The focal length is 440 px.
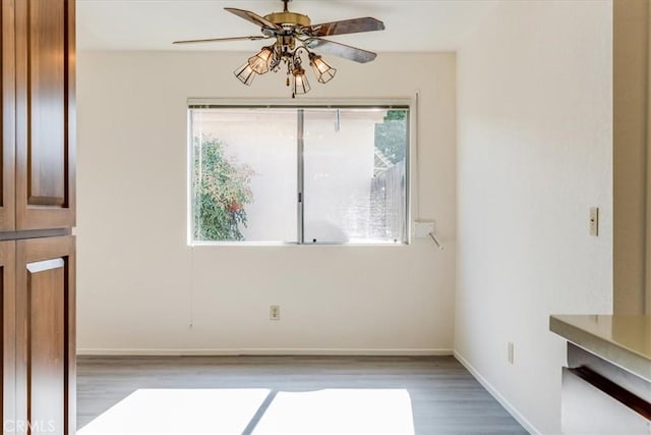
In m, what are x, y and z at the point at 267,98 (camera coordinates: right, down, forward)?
(-0.49, -0.99, 3.63)

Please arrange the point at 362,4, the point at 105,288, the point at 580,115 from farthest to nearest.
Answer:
the point at 105,288 → the point at 362,4 → the point at 580,115

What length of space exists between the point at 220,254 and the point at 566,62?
9.07 feet

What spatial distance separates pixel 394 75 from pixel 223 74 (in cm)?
143

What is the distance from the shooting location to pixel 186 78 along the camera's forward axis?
3639 mm

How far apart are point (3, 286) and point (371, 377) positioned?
2.60 m

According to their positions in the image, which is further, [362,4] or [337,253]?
[337,253]

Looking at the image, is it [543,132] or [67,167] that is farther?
[543,132]

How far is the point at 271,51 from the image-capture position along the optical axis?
8.03 feet

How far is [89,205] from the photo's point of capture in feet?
11.9

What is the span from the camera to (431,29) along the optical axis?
3.16m

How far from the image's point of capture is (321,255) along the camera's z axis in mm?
3656

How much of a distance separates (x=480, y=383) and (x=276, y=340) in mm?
1620

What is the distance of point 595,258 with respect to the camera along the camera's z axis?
1.75 m

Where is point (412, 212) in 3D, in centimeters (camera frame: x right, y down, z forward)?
(73, -4, 366)

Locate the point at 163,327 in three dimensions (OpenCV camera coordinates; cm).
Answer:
(-135, 92, 364)

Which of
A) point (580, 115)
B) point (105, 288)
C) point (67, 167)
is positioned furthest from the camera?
point (105, 288)

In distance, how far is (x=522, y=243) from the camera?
2.44 metres

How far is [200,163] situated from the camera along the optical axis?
3.71 m

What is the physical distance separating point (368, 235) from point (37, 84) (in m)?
2.88

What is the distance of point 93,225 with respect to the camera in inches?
143

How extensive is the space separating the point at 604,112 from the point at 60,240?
1951 millimetres

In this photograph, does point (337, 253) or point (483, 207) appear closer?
point (483, 207)
